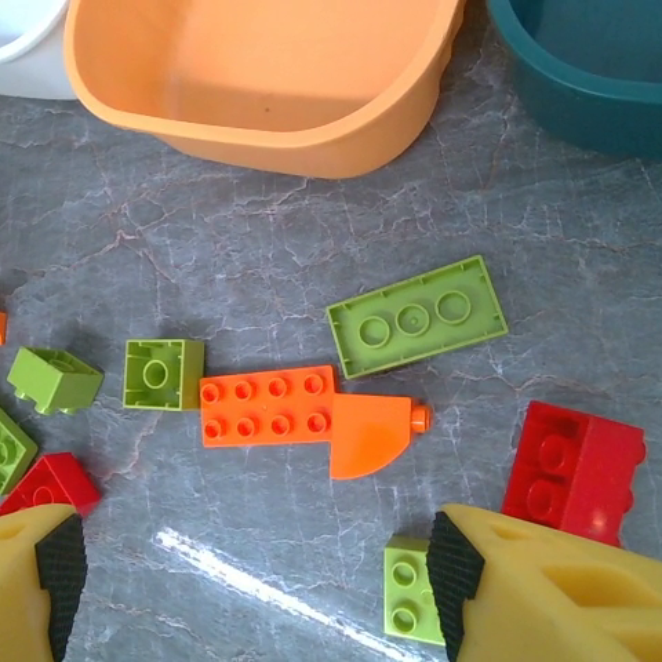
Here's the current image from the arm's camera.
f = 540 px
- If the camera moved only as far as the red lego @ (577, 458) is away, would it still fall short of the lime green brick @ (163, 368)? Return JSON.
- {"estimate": "yes"}
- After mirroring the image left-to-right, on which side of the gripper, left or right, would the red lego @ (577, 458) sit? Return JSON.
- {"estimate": "left"}
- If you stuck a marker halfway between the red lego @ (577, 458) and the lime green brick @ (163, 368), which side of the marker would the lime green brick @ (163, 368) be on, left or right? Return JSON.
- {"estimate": "left"}
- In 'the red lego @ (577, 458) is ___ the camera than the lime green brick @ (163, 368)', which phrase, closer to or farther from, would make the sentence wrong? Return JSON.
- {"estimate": "farther from"}
